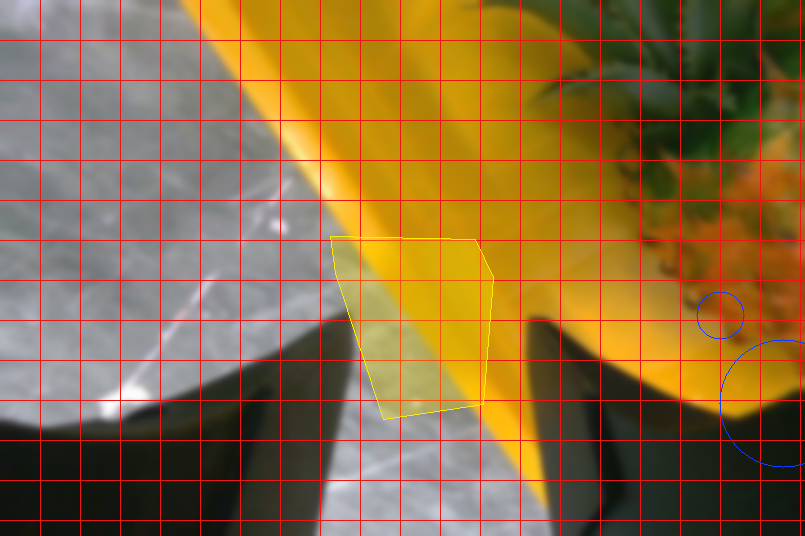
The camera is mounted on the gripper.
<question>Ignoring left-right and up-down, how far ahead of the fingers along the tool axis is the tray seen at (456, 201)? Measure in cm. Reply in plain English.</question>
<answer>Looks like 7.4 cm.</answer>
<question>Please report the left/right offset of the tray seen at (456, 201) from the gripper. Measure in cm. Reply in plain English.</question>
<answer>Roughly 0.5 cm right.</answer>
